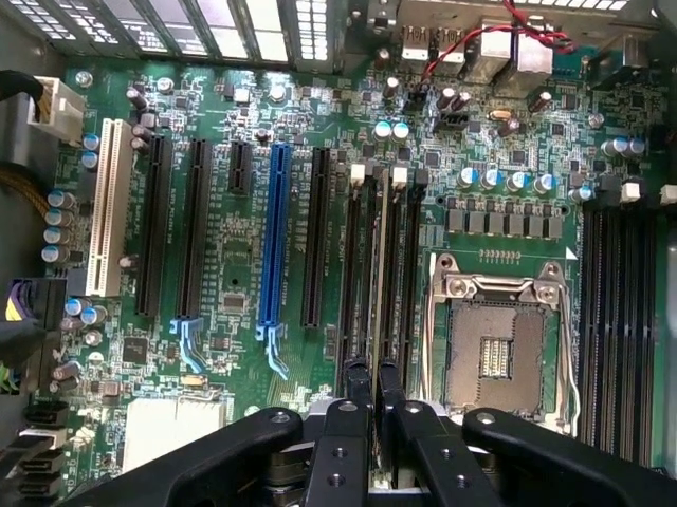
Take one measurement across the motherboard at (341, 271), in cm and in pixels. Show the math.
Physical size ≈ 27.1 cm
Opposite edges: (52, 276), (581, 268)
Size in the image = √((581 - 52)² + (276 - 268)²) = 529 px
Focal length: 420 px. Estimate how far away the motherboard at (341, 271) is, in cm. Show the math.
Distance from the camera = focal length × physical size / size in the image = 420 × 27.1 / 529 = 21.5 cm
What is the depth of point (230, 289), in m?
0.21
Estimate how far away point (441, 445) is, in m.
0.09
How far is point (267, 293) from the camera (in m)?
0.20
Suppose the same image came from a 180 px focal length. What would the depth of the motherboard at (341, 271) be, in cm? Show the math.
Distance from the camera = focal length × physical size / size in the image = 180 × 27.1 / 529 = 9.2 cm
